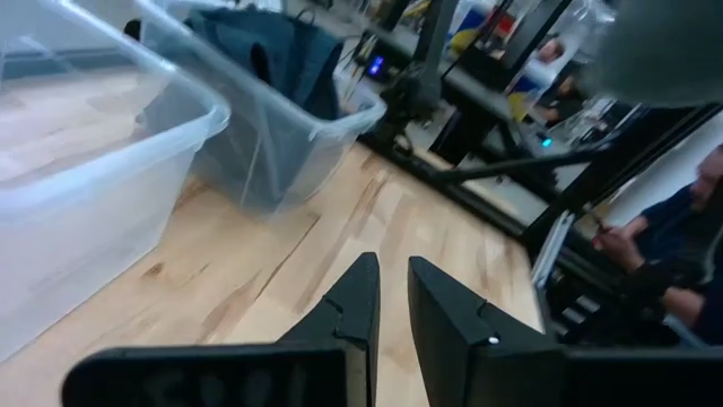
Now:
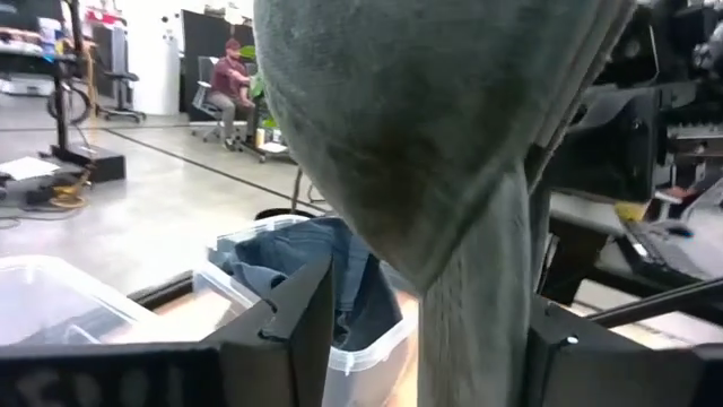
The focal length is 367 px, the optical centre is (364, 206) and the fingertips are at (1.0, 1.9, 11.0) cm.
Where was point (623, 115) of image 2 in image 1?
out of view
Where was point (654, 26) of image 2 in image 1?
out of view
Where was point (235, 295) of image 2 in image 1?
[204, 52]
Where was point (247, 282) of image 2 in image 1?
[219, 41]
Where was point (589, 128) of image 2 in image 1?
out of view
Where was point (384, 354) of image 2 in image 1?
[342, 132]
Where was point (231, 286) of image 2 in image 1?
[199, 41]
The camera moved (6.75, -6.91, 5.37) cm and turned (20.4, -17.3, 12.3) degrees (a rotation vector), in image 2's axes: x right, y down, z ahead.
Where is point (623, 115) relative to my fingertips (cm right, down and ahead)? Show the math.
Match in image 1: out of view, so can't triangulate
Estimated depth ≈ 18.8 cm
Right of the camera = (x - centre x) * depth / focal length = (623 - 364) * 18.8 / 367 = 13.3 cm
Down from the camera = (y - centre y) * depth / focal length = (115 - 206) * 18.8 / 367 = -4.7 cm
Offset = (right, down, depth) - fingertips = (13.3, -4.7, 18.8) - (1.0, 1.9, 11.0) = (12.3, -6.6, 7.8) cm
Would the fingertips close on that exact spot? no
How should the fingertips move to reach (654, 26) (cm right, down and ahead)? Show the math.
Match in image 1: out of view, so can't triangulate
Estimated depth ≈ 19.9 cm
Right of the camera ≈ 15.9 cm
Down from the camera ≈ -9.9 cm
Offset = (right, down, depth) - fingertips = (15.9, -9.9, 19.9) - (1.0, 1.9, 11.0) = (14.9, -11.8, 8.9) cm
Would the fingertips close on that exact spot? no
